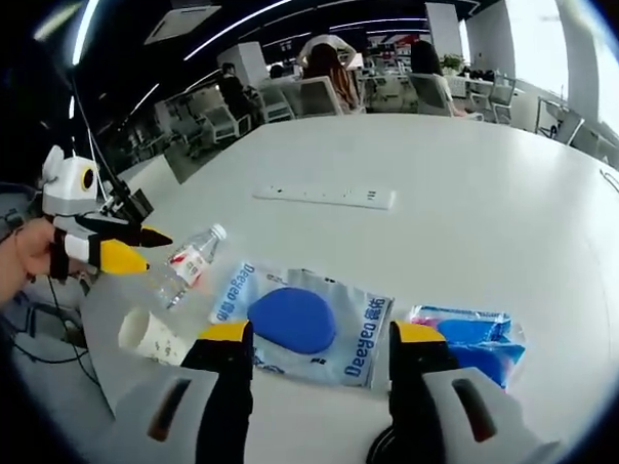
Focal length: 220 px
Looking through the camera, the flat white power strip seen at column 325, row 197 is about 41 cm away.
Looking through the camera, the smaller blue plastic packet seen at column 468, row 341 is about 15 cm away.
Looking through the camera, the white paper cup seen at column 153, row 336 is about 18 cm away.
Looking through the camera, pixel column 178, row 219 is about 51 cm away.
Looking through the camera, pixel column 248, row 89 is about 286 cm away.
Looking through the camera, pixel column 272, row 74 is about 249 cm away.
